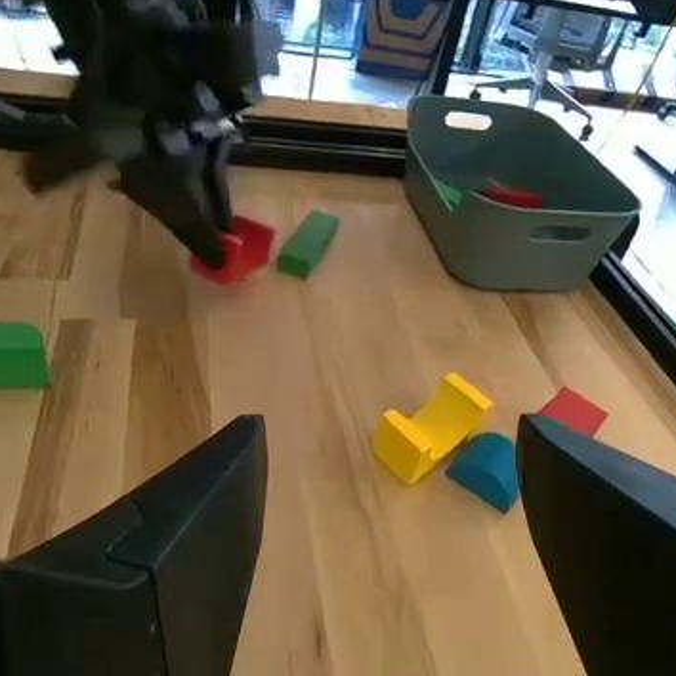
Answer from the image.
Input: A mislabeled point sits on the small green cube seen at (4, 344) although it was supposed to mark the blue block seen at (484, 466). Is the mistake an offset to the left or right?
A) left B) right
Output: A
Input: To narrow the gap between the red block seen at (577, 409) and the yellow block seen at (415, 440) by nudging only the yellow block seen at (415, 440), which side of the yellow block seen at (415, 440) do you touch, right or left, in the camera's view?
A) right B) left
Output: B
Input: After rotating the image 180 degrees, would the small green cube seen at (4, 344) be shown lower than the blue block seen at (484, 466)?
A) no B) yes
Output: B
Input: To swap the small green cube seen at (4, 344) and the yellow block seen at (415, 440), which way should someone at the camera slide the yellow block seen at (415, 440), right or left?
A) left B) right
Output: A
